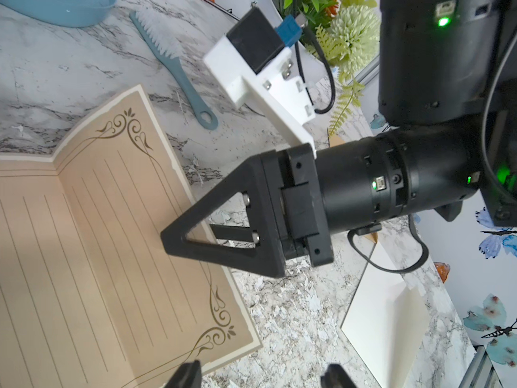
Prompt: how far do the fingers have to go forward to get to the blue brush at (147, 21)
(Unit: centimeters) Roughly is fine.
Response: 33 centimeters from the fingertips.

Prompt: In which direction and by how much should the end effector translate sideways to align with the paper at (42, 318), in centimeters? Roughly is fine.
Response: 14 centimeters to the left, more or less.

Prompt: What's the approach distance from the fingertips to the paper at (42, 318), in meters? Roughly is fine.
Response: Close to 0.06 meters.

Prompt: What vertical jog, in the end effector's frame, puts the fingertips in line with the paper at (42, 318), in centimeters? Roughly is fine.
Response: The gripper's vertical error to the paper at (42, 318), expressed in its own frame, is 4 centimeters down.

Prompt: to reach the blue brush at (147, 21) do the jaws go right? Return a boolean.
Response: False

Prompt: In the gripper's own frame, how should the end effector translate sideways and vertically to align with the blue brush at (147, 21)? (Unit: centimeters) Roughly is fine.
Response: The gripper should go 14 centimeters to the left and 15 centimeters up.

